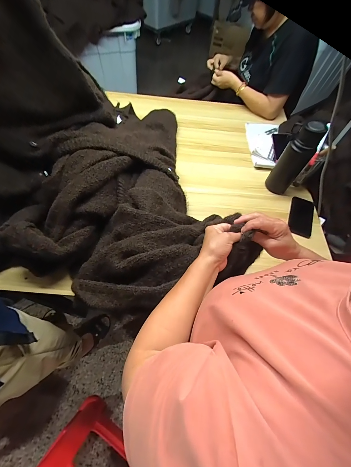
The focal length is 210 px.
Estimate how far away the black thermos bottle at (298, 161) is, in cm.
69.0
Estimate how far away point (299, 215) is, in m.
0.721
